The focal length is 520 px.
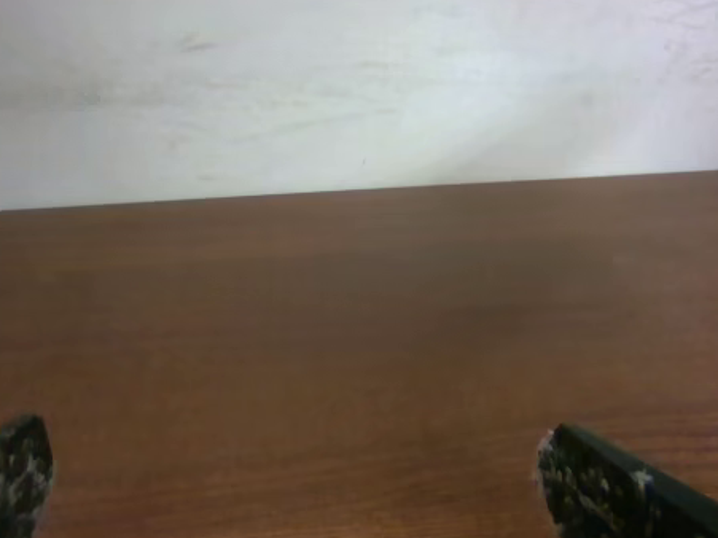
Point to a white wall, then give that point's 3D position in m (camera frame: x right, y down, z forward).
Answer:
[308,72], at (-0.057, -0.215, 0.561)

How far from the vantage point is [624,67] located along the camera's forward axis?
2.051 ft

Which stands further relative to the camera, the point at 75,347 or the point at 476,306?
the point at 476,306

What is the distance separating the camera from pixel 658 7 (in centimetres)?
59.7

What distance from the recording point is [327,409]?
0.331 m

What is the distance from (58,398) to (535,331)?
34.7cm

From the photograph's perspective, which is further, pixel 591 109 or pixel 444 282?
pixel 591 109

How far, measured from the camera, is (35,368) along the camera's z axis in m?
0.349

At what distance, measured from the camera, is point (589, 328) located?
0.416 meters

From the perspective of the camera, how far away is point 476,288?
0.459 metres

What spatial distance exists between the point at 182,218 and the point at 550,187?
1.456ft

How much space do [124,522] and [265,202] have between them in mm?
402

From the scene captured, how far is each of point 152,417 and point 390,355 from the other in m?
0.169

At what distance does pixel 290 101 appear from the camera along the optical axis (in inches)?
22.52

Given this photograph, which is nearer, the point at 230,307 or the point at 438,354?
the point at 438,354

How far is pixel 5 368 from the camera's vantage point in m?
0.347

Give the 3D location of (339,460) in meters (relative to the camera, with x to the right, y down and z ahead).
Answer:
(-0.012, 0.110, 0.298)

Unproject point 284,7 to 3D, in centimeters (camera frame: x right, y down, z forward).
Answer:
(-7.8, -27.0, 52.3)
